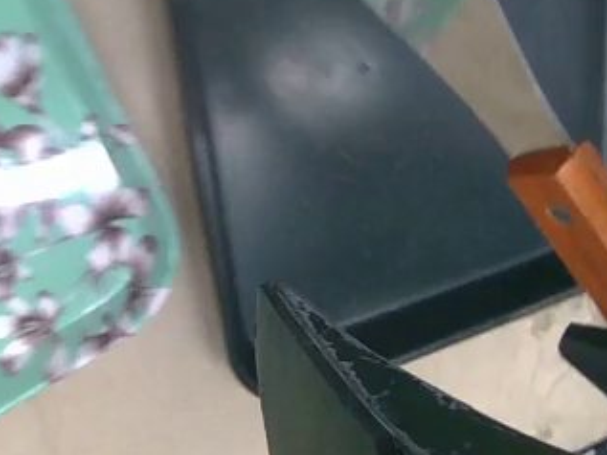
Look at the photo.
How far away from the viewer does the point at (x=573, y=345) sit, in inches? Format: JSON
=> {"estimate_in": 9.9}
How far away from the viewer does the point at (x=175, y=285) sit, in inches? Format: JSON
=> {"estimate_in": 14.4}
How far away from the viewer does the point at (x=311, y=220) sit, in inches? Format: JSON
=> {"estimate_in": 15.1}
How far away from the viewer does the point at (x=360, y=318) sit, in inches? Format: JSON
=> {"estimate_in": 16.7}
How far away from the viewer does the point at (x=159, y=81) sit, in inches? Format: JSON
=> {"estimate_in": 12.7}
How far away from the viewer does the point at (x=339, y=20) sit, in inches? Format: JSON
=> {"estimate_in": 13.8}
